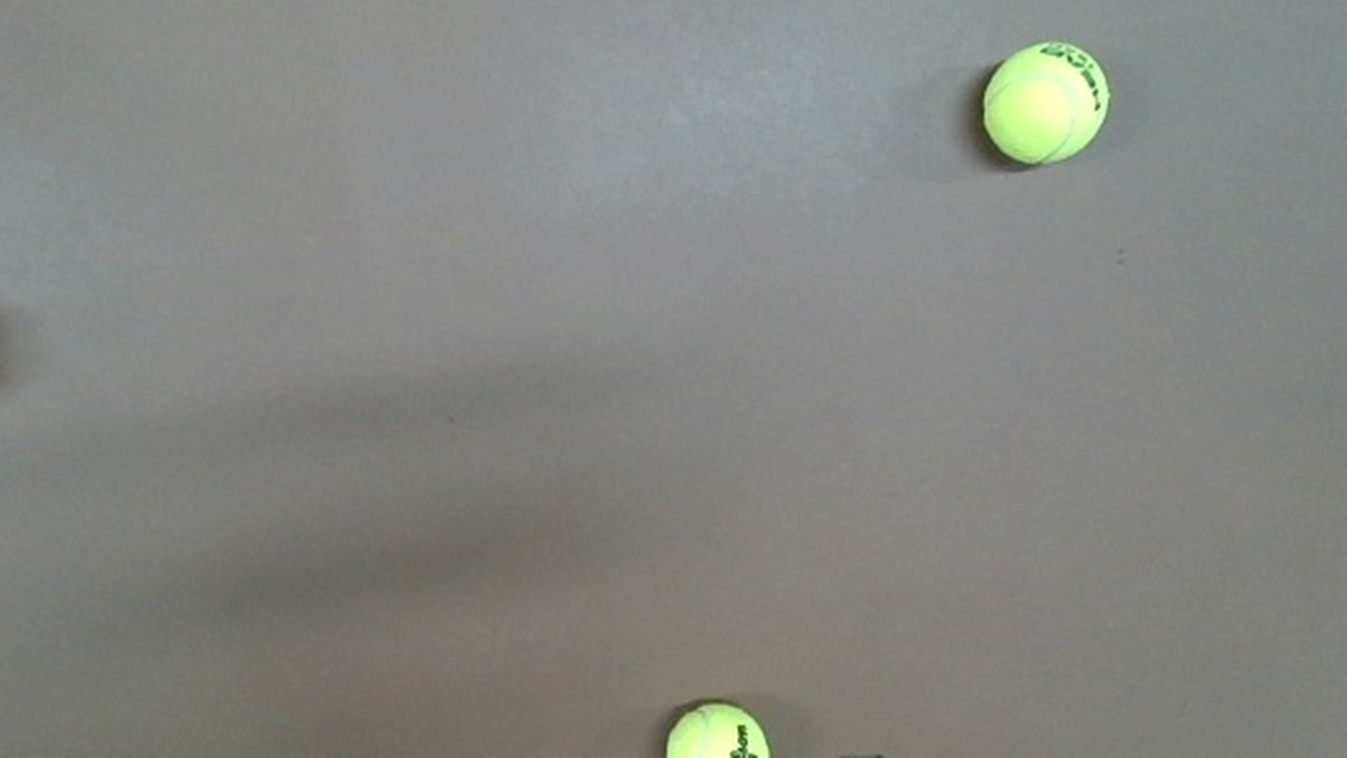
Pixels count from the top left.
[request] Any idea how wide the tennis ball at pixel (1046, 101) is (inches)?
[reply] 2.6
